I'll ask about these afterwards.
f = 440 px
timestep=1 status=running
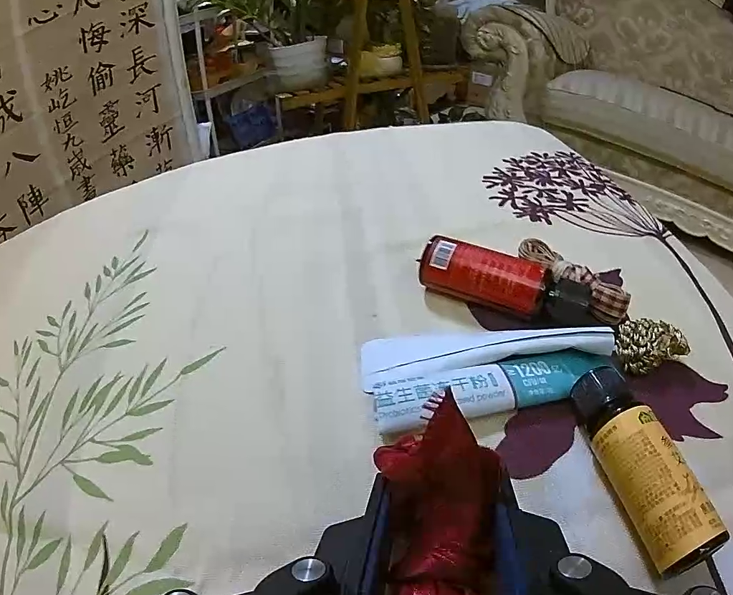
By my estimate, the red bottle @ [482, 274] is 17.0 cm from the camera.
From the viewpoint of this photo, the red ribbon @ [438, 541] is 8.5 cm away.
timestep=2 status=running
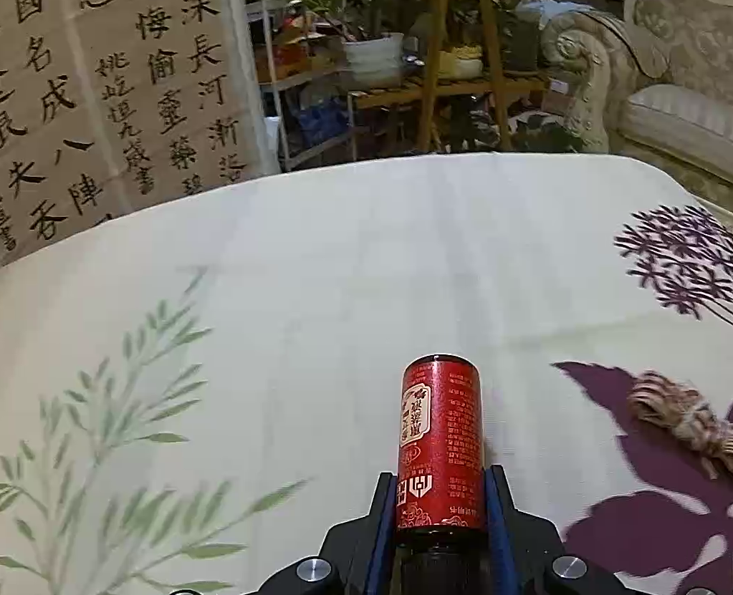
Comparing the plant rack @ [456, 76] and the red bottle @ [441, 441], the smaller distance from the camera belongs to the red bottle.
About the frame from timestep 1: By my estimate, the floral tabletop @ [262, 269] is 21.9 cm from the camera.
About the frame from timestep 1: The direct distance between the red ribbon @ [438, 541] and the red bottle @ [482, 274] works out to 11.1 cm.
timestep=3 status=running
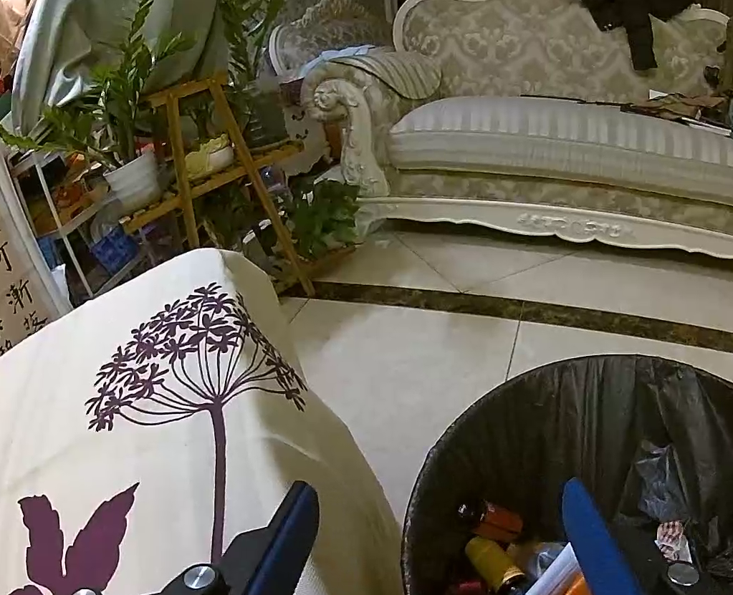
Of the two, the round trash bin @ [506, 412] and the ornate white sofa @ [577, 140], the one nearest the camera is the round trash bin.
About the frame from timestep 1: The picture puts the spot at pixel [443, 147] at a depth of 32.3 cm.
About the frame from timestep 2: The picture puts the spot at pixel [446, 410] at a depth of 11.1 cm.
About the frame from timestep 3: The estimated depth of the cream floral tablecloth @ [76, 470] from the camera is 18.1 cm.
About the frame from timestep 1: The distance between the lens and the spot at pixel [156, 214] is 29.4 cm.
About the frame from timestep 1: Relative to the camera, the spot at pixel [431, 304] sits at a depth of 18.6 cm.
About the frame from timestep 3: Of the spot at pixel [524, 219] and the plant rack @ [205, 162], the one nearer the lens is the plant rack @ [205, 162].
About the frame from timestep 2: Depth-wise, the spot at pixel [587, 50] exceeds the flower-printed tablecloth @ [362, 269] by 95.0 cm.
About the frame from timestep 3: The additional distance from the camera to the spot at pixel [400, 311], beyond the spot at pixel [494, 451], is 103.3 cm.
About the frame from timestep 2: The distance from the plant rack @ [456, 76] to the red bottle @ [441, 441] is 112.4 cm.
